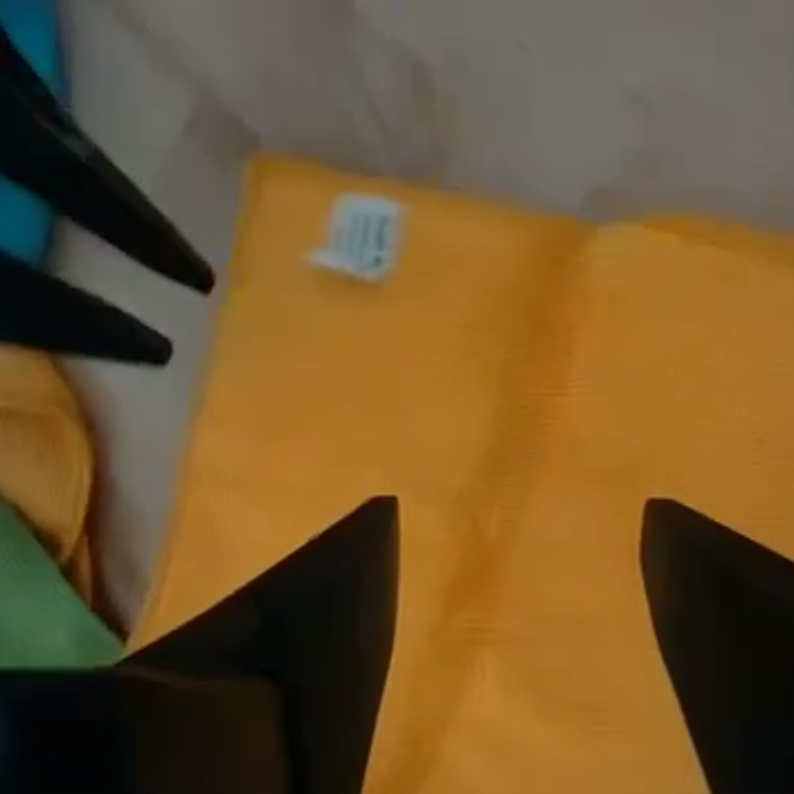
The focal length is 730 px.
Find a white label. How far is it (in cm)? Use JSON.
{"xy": [365, 223], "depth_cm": 19.6}
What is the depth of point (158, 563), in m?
0.23
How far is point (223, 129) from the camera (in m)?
0.21
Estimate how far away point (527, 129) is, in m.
0.18
